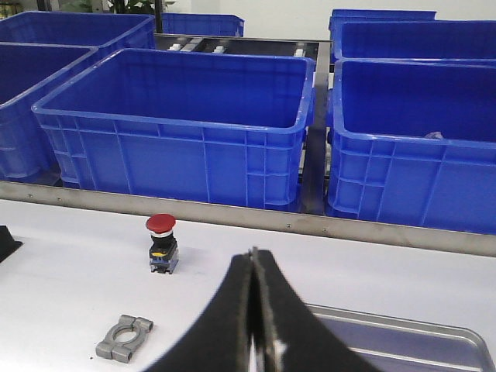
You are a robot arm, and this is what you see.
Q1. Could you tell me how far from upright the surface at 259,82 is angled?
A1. 7°

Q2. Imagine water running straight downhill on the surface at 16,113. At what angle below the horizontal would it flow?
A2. 81°

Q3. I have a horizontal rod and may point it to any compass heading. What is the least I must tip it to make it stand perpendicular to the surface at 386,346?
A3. 89°

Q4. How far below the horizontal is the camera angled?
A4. 29°

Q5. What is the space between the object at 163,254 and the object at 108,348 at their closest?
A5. 8.3 cm

